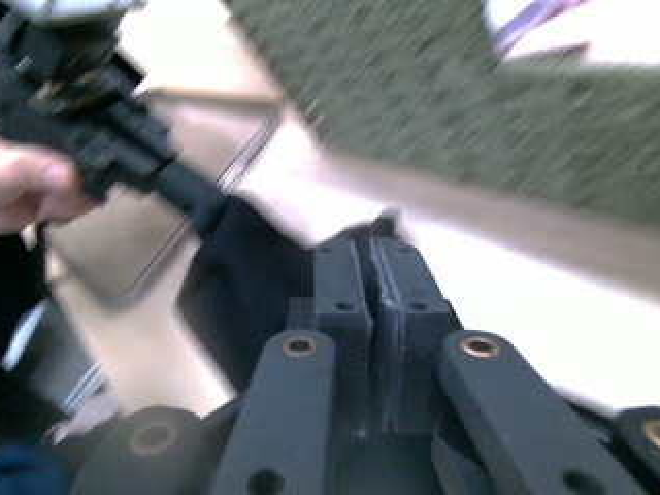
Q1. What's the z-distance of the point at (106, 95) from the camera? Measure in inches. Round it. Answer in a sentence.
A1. The point at (106, 95) sits about 10 inches away.

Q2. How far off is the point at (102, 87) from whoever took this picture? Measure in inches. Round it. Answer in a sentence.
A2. It's roughly 10 inches from the lens.

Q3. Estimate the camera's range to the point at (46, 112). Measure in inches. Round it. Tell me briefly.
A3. 9 inches or so.

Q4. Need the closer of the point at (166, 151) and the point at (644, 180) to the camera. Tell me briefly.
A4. The point at (644, 180), it seems.

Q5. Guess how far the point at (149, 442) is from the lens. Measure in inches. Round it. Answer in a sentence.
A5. The depth is 2 inches.

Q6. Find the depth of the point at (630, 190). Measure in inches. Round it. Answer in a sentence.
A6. It's 6 inches away.

